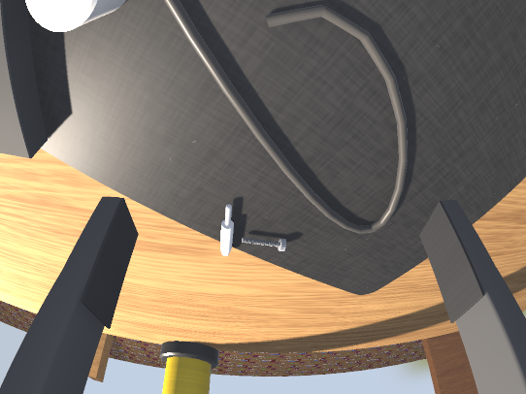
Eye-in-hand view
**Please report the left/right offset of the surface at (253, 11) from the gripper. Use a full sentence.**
The side offset from the fingertips to the surface at (253, 11) works out to 1.2 cm to the left.

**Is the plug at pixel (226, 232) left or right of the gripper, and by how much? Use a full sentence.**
The arm's lateral step to align the jaws with the plug at pixel (226, 232) is 2.9 cm to the left.

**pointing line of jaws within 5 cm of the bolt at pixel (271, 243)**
no

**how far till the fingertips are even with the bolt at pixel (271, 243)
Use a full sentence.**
In the gripper's forward direction, the gap from the tips to the bolt at pixel (271, 243) measures 7.3 cm.

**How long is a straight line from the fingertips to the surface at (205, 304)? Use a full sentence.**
The Euclidean distance from the gripper fingertips to the surface at (205, 304) is 24.8 cm.

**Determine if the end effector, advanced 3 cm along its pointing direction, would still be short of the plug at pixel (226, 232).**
yes

